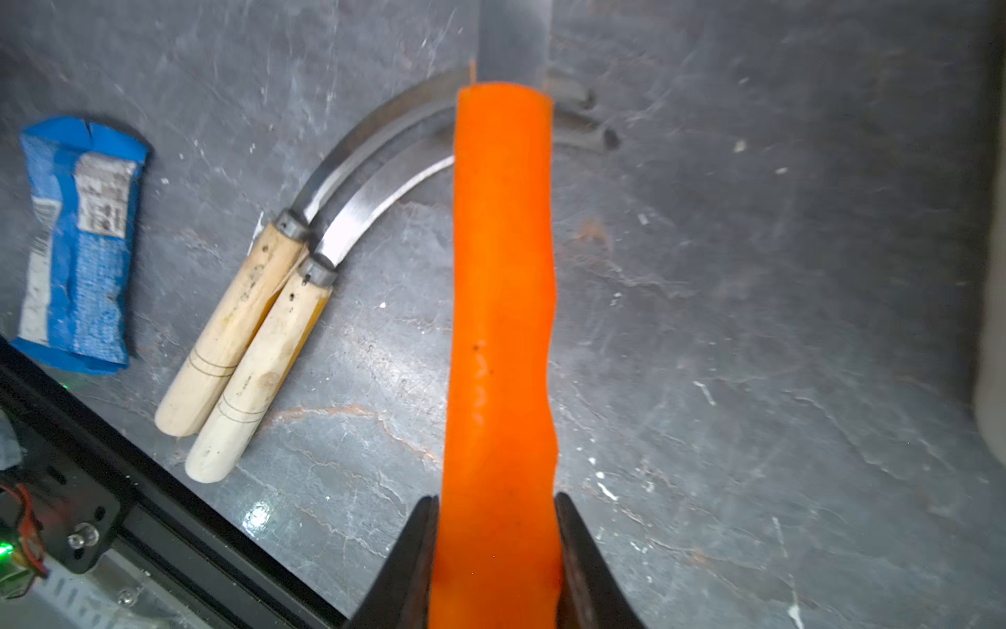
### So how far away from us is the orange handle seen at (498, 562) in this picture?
6cm

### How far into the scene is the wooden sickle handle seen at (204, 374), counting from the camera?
19cm

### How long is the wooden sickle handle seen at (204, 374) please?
12cm

